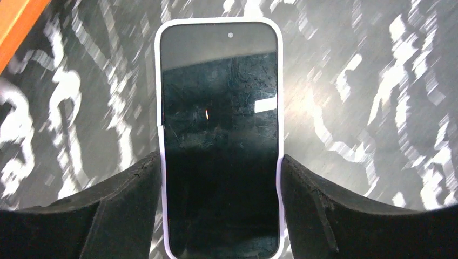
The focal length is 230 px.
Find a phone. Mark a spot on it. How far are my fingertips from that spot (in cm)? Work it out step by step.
Where the fingertips would meet: at (221, 159), depth ≈ 14.9 cm
Phone: at (220, 53), depth ≈ 14.6 cm
Ahead = object depth − fingertip depth = 14.6 − 14.9 = -0.3 cm
Right of the fingertips ≈ -0.1 cm
Down from the fingertips ≈ -6.6 cm
Total distance = √(ahead² + right² + down²) = √((-0.3)² + (-0.1)² + (-6.6)²) = 6.6 cm
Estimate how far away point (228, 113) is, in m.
0.146
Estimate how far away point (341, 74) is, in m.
0.147
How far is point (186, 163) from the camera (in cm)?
14.8
